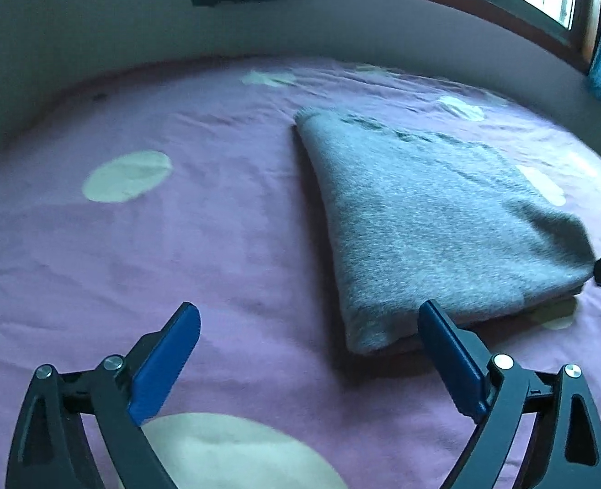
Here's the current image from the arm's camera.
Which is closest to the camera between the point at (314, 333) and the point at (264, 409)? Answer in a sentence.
That would be the point at (264, 409).
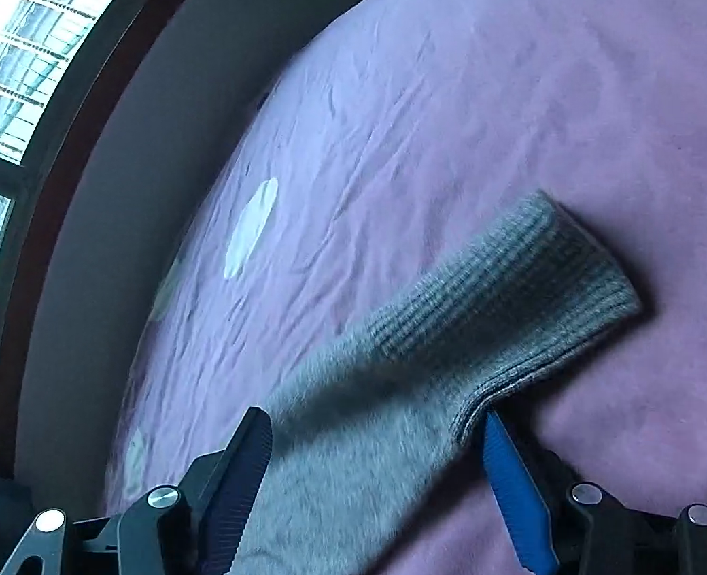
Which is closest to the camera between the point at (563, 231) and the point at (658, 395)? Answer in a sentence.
That would be the point at (658, 395).
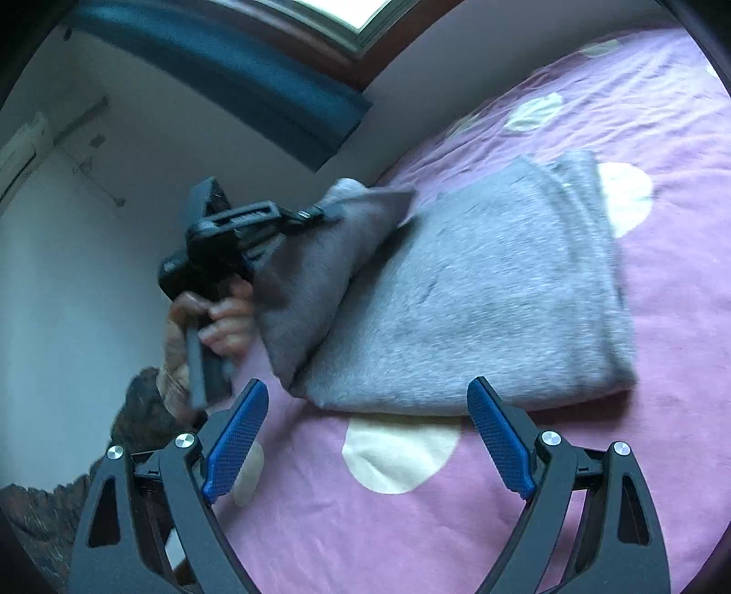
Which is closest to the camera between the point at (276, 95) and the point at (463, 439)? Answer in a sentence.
That would be the point at (463, 439).
